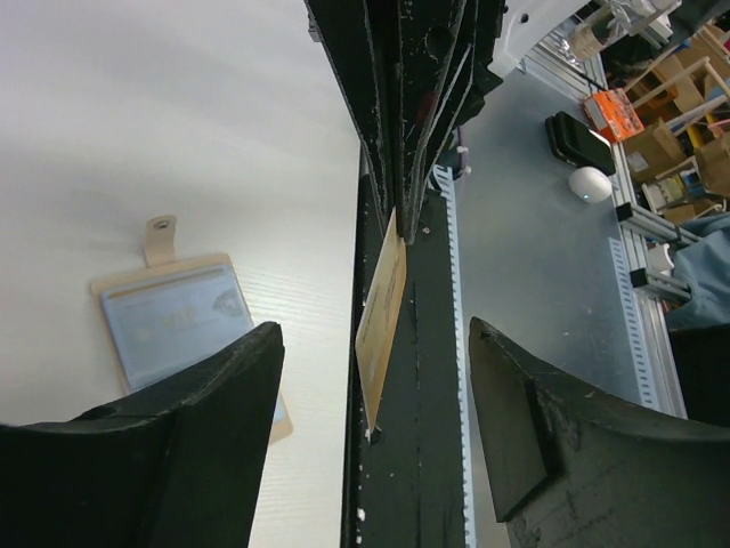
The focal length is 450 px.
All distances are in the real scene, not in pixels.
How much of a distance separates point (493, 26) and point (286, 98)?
345mm

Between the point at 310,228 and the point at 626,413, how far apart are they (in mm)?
379

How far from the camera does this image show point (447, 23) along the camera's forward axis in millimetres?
125

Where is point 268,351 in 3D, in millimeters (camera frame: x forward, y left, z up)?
(129, 30, -22)

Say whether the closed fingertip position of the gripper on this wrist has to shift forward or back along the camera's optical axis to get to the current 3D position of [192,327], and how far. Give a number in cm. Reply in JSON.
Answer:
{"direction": "forward", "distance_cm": 18.9}

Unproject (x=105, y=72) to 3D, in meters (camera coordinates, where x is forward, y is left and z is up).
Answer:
(0.371, 0.223, 0.170)

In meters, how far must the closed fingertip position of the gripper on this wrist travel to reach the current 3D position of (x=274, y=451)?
0.24

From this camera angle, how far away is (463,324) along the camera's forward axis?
1.631 feet

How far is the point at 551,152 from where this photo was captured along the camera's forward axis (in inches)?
28.49

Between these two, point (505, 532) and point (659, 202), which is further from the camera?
point (659, 202)

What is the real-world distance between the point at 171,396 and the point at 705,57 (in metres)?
3.64

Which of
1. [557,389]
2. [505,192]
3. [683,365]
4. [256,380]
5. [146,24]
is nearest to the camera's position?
[557,389]

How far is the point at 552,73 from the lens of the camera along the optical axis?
822mm

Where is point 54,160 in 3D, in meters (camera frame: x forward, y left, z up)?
(0.328, 0.236, 0.085)

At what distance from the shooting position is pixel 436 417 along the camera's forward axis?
17.18 inches

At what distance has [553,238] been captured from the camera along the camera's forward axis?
65.0cm

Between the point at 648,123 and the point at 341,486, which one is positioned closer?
the point at 341,486

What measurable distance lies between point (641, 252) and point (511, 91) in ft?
1.20

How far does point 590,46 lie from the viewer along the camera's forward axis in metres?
0.86

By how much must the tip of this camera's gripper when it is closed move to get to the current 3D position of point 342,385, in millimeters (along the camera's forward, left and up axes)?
(248, 26, -79)

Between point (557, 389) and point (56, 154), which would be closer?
point (557, 389)

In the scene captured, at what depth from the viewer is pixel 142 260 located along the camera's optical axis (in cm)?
34.0

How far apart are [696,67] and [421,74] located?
3.56m

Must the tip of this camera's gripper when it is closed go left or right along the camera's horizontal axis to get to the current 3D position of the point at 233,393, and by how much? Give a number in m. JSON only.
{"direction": "left", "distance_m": 0.031}

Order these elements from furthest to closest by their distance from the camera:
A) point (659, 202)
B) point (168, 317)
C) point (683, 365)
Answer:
point (659, 202) > point (683, 365) > point (168, 317)

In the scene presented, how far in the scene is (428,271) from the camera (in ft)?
1.62

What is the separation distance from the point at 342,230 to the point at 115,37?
26.3 cm
